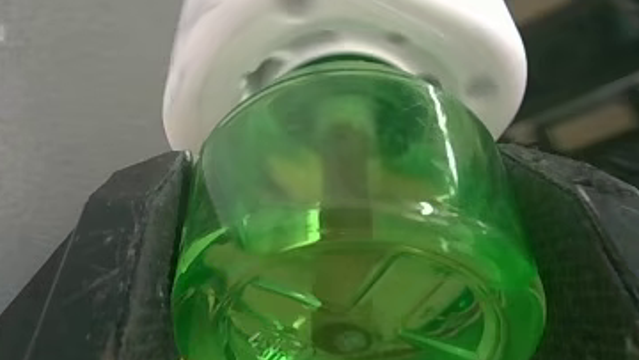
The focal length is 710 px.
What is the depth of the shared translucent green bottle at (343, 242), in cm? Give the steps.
True span ≈ 3.8 cm
Edge pixels: (181, 242), (522, 242)
Apparent span = 522 - 181 = 341 px
Depth = focal length · true span / apparent span = 710 · 3.8 / 341 = 7.9 cm
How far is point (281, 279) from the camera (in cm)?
7.7
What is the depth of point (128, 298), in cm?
6.5
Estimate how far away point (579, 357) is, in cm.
7.2
